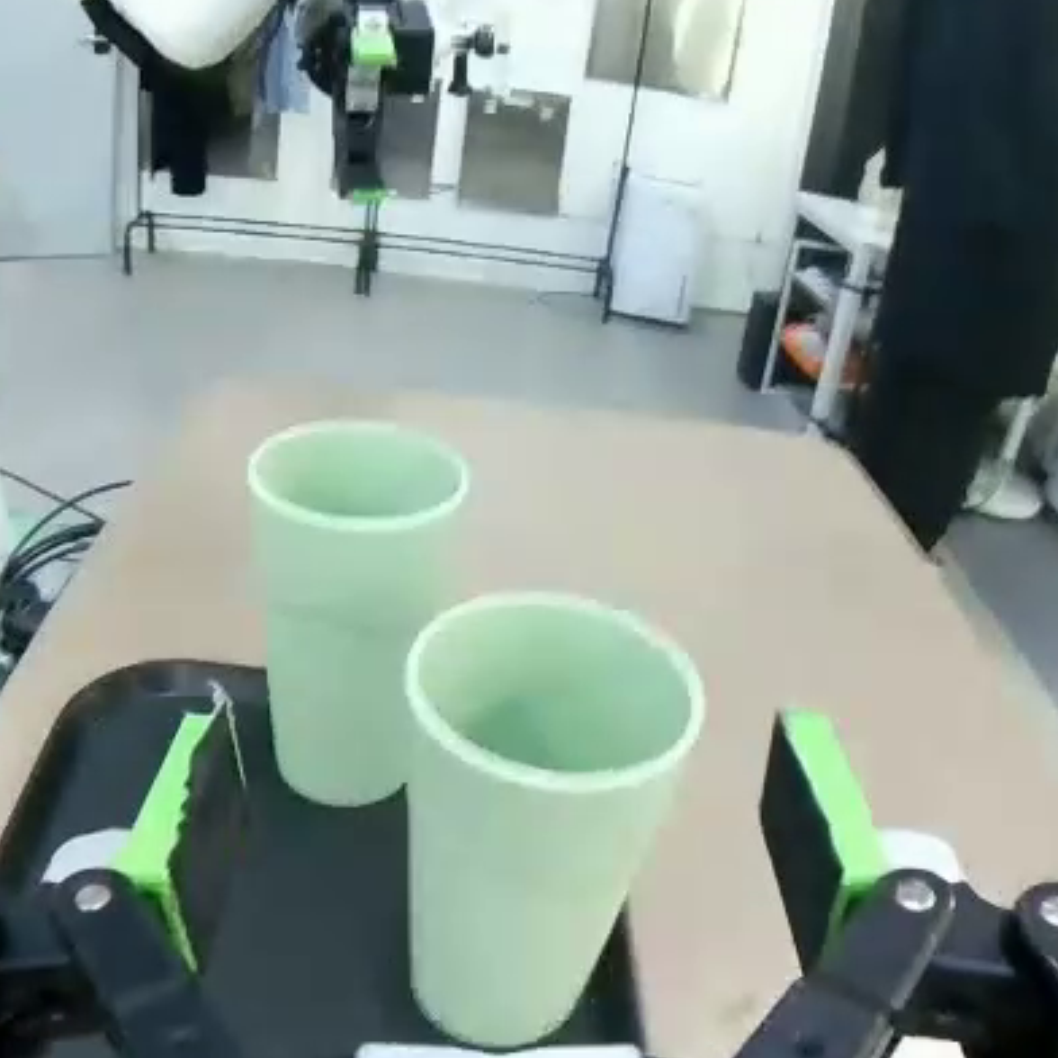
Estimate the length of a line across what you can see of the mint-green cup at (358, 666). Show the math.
Real size: about 17.1 cm
Edge pixels: (358, 422), (358, 802)
Size in pixels = 802 - 422 = 380 px
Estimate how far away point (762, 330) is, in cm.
344.4
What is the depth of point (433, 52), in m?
0.602
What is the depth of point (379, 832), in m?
0.411
